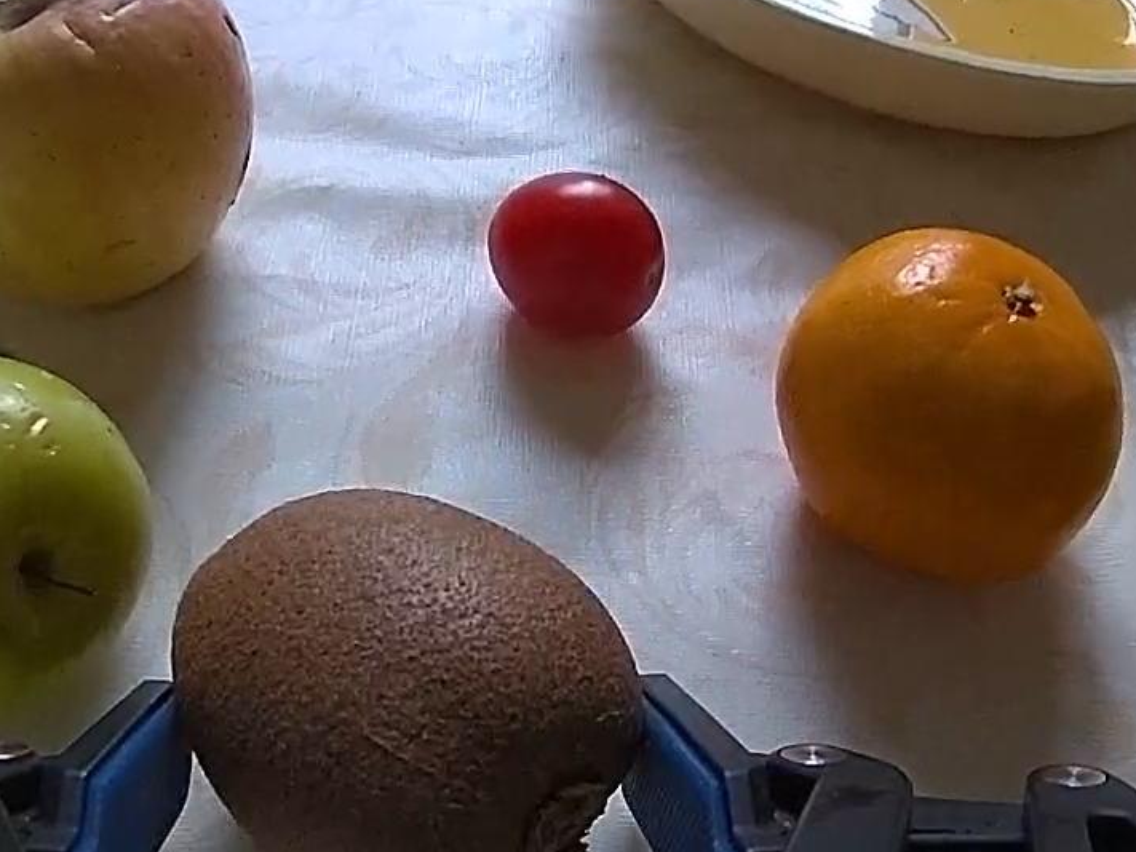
If the yellowish apple were stacked directly on top of the cherry tomato located at x=579, y=253, which way would the yellowish apple have to shift sideways in the image: left or right?
Right
If a sheet slid horizontally across the camera's lens and covered the orange located at x=951, y=403 before the kiwi, which side did it come in from, right or left?
Right
If a loop walks image rows from top to bottom, which of the yellowish apple or the kiwi does it hit first?
The yellowish apple
First claim: the kiwi is not nearer the camera than the cherry tomato located at x=579, y=253. Second claim: the cherry tomato located at x=579, y=253 is not nearer the camera than the kiwi. Which is accurate, the second claim or the first claim?
The second claim
Which of the kiwi or the yellowish apple could be slid left, as the camera sees it, without getting any closer to the other?
The yellowish apple
Would lifting the orange located at x=951, y=403 straight up in the picture leave it on the left side of the image?
No
